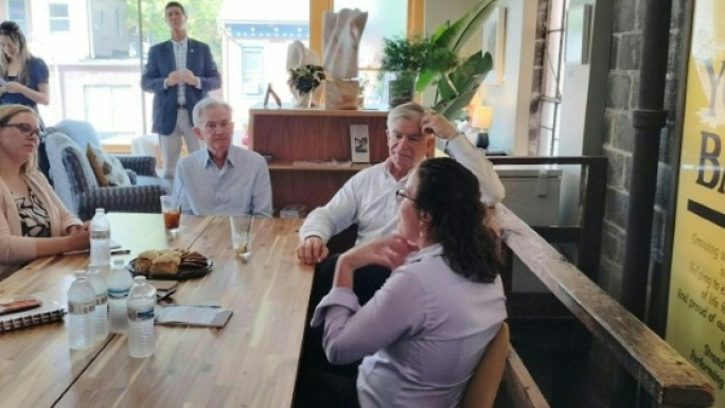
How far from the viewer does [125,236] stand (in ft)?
8.40

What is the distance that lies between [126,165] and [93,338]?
3936 millimetres

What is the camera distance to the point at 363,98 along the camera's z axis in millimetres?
3668

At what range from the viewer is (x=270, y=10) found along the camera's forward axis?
24.3 ft

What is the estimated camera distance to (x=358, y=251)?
1812 mm

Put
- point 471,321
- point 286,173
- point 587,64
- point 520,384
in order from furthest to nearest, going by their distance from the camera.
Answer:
point 286,173
point 587,64
point 520,384
point 471,321

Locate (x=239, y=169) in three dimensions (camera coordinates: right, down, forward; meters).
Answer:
(-0.59, -0.17, 3.11)

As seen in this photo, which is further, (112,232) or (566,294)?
(112,232)

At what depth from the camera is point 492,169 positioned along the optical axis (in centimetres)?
277

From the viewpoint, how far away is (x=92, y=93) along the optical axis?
7710 millimetres

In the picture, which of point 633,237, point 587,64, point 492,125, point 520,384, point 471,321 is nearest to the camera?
point 471,321

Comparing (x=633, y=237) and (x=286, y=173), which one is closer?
(x=633, y=237)

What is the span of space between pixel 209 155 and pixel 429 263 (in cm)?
180

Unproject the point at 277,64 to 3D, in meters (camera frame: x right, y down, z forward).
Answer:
(-1.01, -1.65, 7.67)

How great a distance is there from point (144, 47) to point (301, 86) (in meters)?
4.75

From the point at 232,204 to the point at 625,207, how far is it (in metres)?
1.78

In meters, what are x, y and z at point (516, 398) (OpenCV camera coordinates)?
(0.47, 0.60, 2.09)

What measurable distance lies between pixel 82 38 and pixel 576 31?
6.23 metres

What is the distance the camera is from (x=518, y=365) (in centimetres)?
221

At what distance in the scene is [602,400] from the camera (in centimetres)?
308

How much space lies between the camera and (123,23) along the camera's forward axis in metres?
7.43

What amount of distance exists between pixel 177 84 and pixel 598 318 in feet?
13.7

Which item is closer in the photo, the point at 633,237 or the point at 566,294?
the point at 566,294
